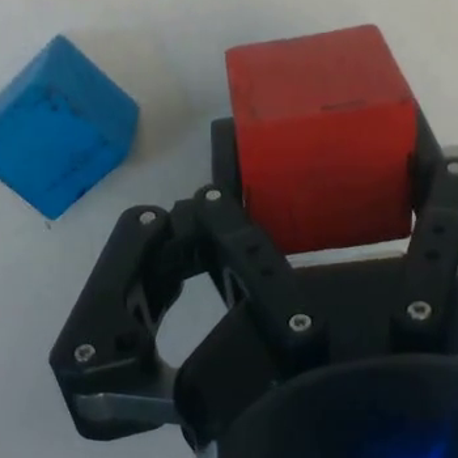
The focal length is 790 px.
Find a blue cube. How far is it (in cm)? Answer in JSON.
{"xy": [52, 126], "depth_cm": 33.0}
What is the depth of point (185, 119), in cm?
38.2
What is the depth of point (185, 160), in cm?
39.5
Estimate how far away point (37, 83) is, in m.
0.323
